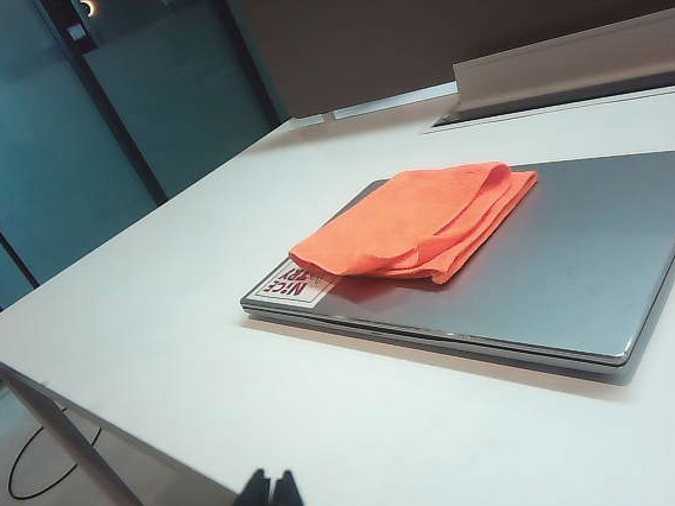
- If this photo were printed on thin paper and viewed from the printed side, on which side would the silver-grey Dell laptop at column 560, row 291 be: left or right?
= right
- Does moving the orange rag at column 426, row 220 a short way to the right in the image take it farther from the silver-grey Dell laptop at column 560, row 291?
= no
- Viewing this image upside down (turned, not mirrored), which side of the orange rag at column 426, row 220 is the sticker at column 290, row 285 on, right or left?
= right
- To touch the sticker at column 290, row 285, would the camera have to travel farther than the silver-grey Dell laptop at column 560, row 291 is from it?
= yes
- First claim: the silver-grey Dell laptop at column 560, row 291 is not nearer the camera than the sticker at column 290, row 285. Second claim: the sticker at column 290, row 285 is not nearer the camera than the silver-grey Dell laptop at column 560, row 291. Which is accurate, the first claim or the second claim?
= the second claim
